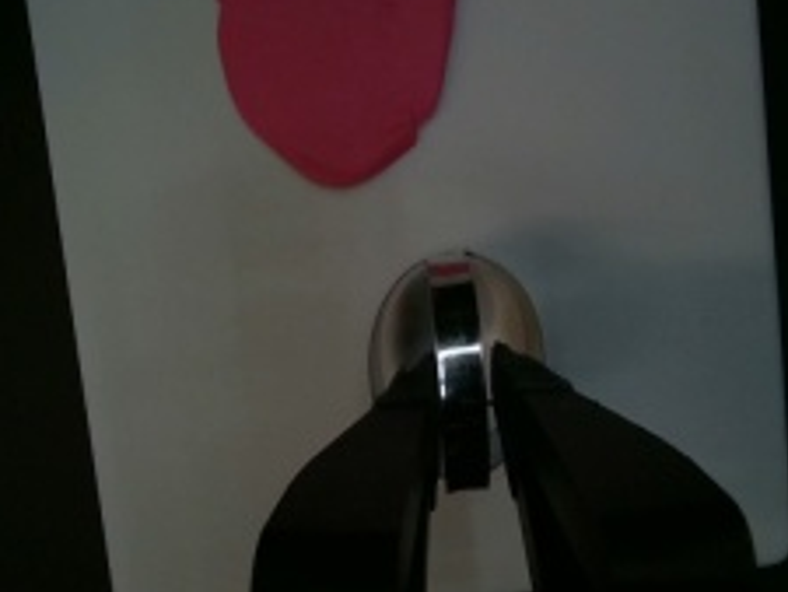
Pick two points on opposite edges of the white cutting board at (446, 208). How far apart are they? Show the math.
Actual size ≈ 28.1 cm
Endpoints: (67, 253), (766, 171)
Size in the image = sqrt((766 - 67)^2 + (253 - 171)^2) = 704 px
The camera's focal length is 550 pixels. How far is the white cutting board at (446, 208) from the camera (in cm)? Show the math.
Distance = focal length * actual size / size in the image = 550 * 28.1 / 704 = 22.0 cm
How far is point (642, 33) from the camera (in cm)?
20.4
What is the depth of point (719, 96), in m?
0.202
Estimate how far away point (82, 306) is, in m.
0.230
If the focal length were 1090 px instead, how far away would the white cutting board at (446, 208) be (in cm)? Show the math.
Distance = focal length * actual size / size in the image = 1090 * 28.1 / 704 = 43.5 cm
